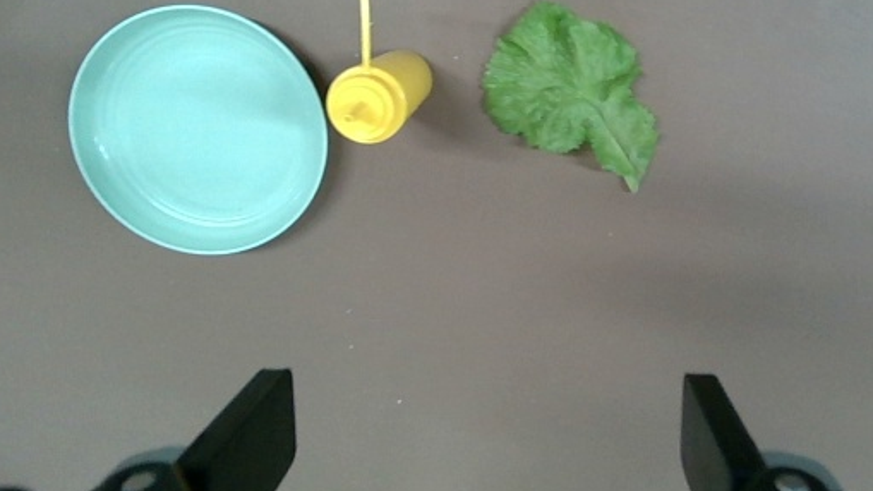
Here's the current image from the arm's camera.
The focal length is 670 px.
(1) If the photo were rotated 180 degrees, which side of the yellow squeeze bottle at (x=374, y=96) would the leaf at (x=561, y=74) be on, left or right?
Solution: left
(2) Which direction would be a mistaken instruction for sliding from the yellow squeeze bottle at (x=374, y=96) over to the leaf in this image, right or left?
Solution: left
